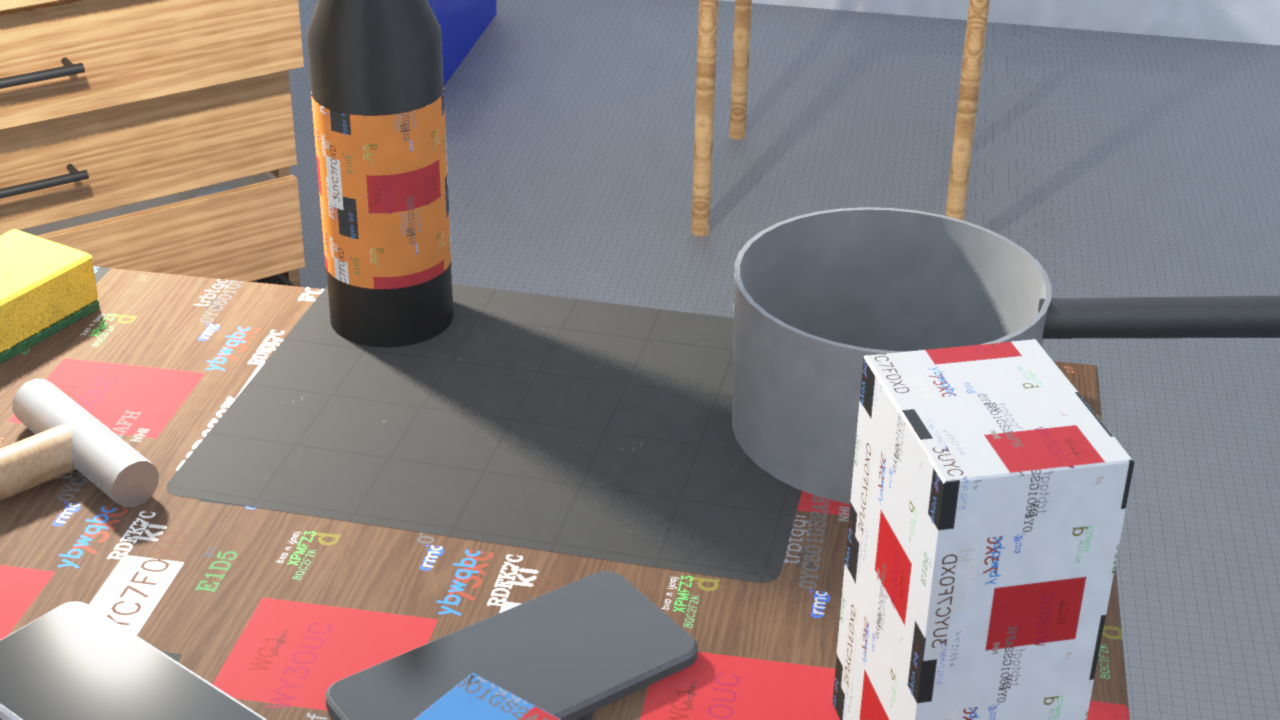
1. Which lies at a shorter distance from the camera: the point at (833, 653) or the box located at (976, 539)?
the box located at (976, 539)
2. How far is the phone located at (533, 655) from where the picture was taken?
82.0 centimetres
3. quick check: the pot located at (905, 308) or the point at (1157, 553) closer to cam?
the pot located at (905, 308)
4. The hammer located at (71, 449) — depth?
94.2 centimetres
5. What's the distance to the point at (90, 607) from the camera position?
84.5 centimetres
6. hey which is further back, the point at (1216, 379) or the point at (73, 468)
the point at (1216, 379)
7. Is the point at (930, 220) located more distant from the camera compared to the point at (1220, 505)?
no
